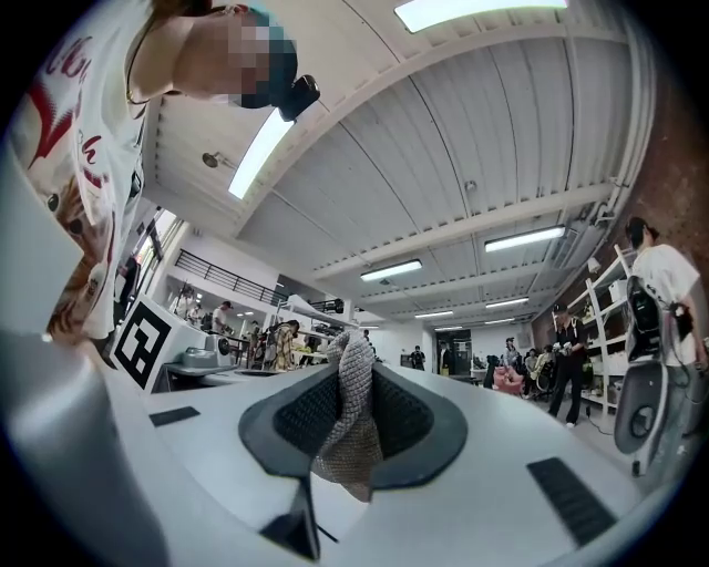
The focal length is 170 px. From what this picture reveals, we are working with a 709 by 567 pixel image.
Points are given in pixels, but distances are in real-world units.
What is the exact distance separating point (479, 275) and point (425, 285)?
1346 millimetres

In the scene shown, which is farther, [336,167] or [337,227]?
[337,227]

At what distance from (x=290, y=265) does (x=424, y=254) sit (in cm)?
305.5

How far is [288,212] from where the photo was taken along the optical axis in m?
2.366

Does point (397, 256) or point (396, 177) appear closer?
point (396, 177)

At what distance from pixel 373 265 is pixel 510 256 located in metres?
2.869

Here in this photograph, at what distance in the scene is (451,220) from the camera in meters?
2.187

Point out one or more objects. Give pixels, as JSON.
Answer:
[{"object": "grey knitted cloth", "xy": [349, 425]}]

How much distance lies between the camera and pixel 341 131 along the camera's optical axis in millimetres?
1299

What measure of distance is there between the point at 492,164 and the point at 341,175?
173.5cm

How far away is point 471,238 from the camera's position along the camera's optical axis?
2432mm

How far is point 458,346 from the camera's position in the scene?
18.440 ft

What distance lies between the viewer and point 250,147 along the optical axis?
1.108 metres

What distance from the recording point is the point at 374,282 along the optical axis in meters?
4.318

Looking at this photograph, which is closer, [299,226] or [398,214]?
[398,214]

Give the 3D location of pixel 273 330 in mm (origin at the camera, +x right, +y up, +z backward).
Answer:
(-1146, -676, -2076)

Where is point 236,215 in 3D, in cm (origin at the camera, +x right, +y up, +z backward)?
(-211.5, 114.7, -243.4)

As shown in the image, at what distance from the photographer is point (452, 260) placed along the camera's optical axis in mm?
3097
